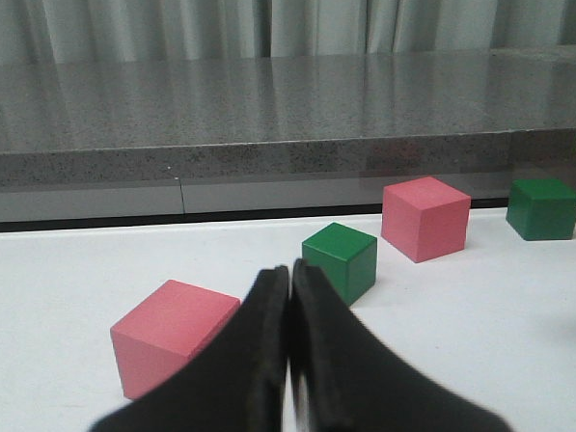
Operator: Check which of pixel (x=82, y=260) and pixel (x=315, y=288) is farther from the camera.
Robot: Pixel (x=82, y=260).
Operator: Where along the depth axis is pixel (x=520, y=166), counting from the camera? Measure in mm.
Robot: 538 mm.
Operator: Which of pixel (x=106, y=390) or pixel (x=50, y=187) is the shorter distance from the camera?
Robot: Pixel (x=106, y=390).
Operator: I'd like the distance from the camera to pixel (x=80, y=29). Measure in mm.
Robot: 1067 mm.
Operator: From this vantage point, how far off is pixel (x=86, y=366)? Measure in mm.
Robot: 365 mm.
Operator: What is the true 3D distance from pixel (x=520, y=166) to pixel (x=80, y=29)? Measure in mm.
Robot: 979 mm.
